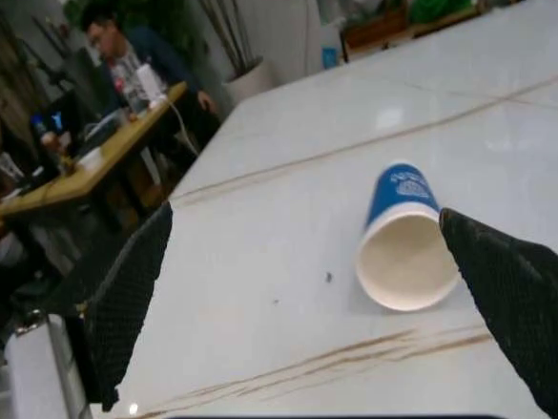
From the camera's viewpoint, the closer of the spot at (195, 246) and the blue paper cup near (403, 236) is the blue paper cup near (403, 236).
The spot at (209, 204) sits 0.626 metres from the camera.
From the viewpoint, the spot at (74, 162) is farther than the spot at (168, 386) by approximately 1.187 metres.
Relative to the camera, the spot at (52, 158) sits at a depth of 1.413 metres.
The range from the camera to the spot at (167, 375) is 0.380 metres.
The picture puts the spot at (468, 171) at a depth of 0.390 metres.
